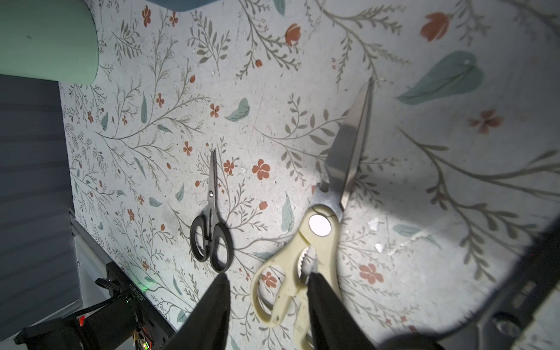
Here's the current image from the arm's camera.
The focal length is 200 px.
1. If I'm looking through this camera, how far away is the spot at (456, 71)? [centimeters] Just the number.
9.6
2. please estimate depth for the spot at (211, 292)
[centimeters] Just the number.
7.9
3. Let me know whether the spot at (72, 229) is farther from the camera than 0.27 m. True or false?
true
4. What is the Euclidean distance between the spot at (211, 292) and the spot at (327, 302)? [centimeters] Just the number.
4.6
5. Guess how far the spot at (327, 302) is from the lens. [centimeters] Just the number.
7.3
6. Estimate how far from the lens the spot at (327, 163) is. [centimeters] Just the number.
12.9
